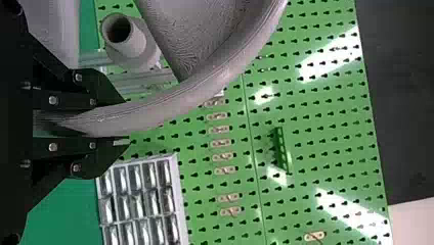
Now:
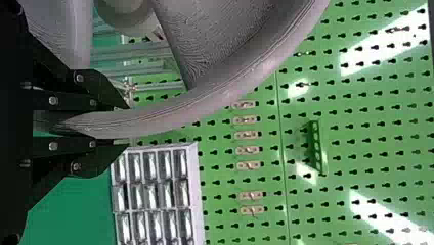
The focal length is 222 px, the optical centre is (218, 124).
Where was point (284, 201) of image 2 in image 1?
[258, 200]
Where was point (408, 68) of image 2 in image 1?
[349, 80]
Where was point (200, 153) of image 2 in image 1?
[180, 163]
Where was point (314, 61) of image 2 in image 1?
[275, 76]
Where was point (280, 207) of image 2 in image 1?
[255, 206]
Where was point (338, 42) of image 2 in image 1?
[293, 59]
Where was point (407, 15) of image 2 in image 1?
[344, 38]
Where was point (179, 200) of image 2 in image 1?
[165, 207]
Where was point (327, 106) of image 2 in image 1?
[288, 114]
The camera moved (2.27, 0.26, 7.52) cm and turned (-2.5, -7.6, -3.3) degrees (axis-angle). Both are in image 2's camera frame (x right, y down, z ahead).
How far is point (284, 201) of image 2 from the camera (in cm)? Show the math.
Same point in image 1: (258, 200)
Lens distortion: small
With the camera's turn undone = (258, 200) rotated by (2.5, 7.6, 3.3) degrees = (284, 195)
Shift in y = 195 - 201 = -6 px, too small to triangulate
Estimated depth ≈ 72.0 cm
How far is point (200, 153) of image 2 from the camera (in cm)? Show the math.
Same point in image 1: (180, 163)
Lens distortion: small
With the camera's turn undone = (180, 163) rotated by (2.5, 7.6, 3.3) degrees = (208, 151)
Shift in x = 208 - 200 = 8 px, too small to triangulate
Estimated depth ≈ 74.3 cm
